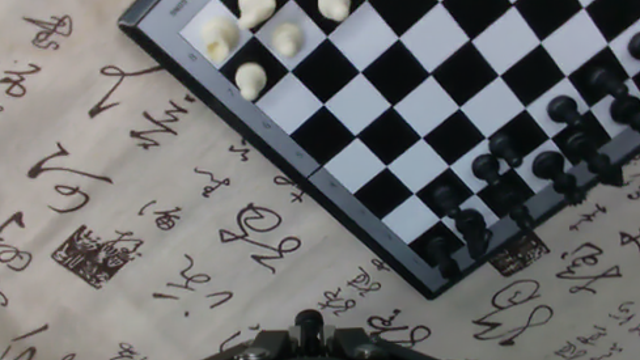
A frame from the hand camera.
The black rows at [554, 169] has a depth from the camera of 28.3 cm.
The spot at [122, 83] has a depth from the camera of 27.1 cm.
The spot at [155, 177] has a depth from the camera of 29.8 cm.
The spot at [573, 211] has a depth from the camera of 32.9 cm.
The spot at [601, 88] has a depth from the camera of 26.7 cm.
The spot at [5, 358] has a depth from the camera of 32.2 cm.
